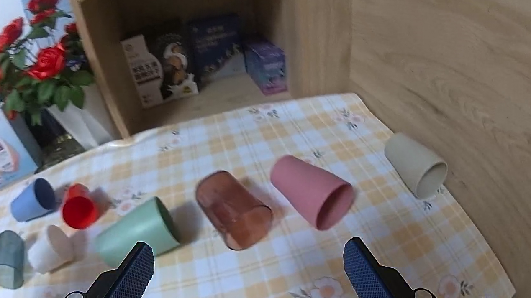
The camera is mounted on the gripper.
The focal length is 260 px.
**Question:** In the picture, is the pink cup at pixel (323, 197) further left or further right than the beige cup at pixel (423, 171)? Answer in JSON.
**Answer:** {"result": "left"}

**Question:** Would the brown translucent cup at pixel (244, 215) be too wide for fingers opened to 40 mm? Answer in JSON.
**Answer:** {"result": true}

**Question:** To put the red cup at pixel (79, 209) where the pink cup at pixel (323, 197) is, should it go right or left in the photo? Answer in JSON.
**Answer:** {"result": "right"}

